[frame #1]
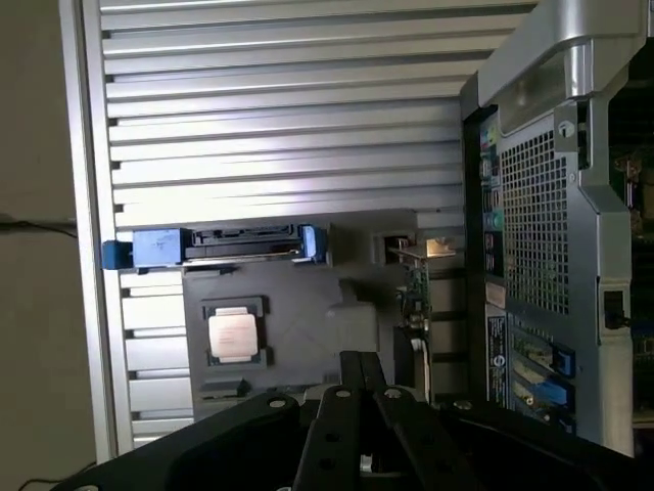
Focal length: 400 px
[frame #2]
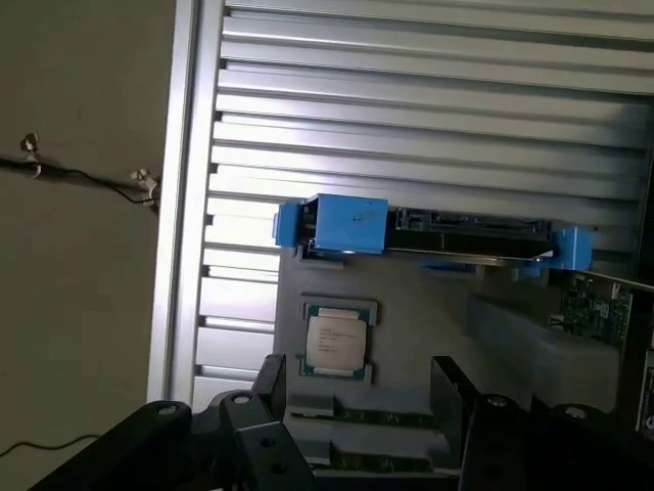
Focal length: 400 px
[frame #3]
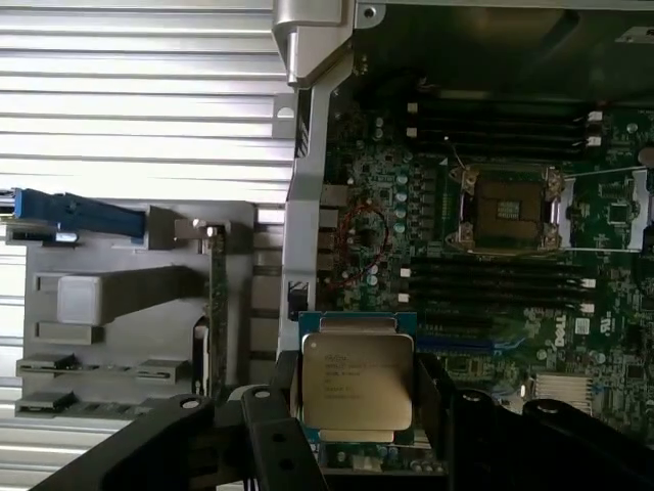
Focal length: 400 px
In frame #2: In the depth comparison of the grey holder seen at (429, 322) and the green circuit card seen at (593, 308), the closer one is the green circuit card.
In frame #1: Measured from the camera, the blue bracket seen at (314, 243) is 0.203 meters away.
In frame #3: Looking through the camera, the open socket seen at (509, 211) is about 0.341 meters away.
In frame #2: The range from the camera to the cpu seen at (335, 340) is 0.286 meters.
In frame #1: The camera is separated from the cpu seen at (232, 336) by 0.350 meters.
